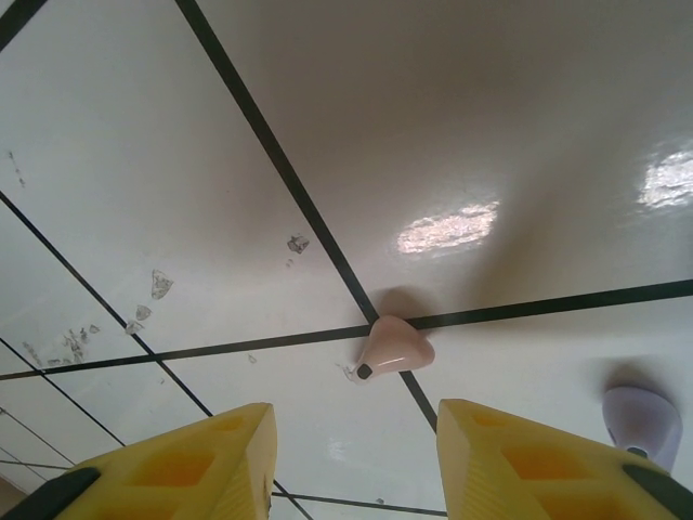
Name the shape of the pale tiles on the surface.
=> Flat, four-sided tiles
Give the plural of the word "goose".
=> The plural of "goose" is "geese".
Which one's further back, the loose pink earbud @ (392, 347) or the surface at (37, 345)?
=> The surface at (37, 345).
What's the depth to the surface at (447, 480)?
=> 8 cm.
Does the camera see the spot @ (644, 424) at a greater distance than the surface at (383, 380)?
=> Nope.
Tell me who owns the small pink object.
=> I can't tell from the photo who owns the small pink object.
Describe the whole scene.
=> Two yellow gripper fingers reach in from the bottom over a glossy, pale tiled surface with dark lines between the tiles. A small pink object with a dark spot sits between the fingers near where two lines cross, and a pale purple object is at the right. There are bright reflections on the tiles and some scuff marks on the left.
How far is the surface at (676, 74) from me, looking through this camera?
=> 6 cm.
